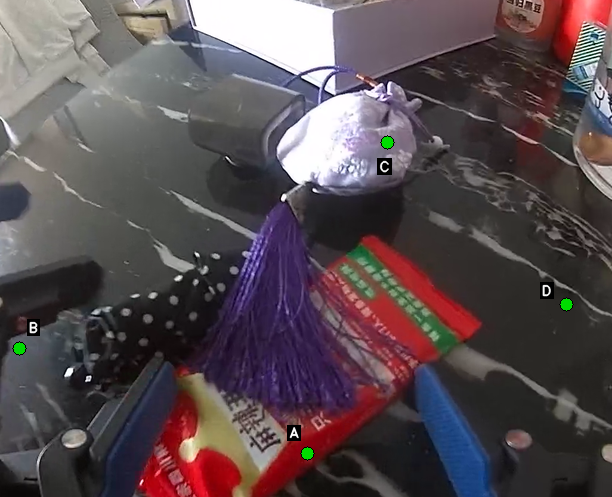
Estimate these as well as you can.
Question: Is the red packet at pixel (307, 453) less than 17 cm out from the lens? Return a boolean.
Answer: true

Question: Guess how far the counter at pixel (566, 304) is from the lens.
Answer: about 14 cm

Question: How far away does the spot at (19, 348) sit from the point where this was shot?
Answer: about 14 cm

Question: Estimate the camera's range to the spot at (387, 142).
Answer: about 15 cm

